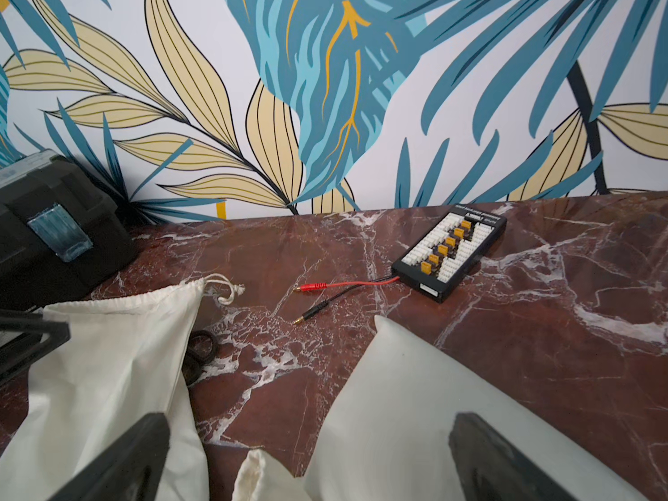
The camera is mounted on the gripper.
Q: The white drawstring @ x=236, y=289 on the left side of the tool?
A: yes
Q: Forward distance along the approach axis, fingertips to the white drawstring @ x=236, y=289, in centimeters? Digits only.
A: 30.2
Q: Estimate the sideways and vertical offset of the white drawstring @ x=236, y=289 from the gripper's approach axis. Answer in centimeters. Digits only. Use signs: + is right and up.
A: (-10.6, -14.4)
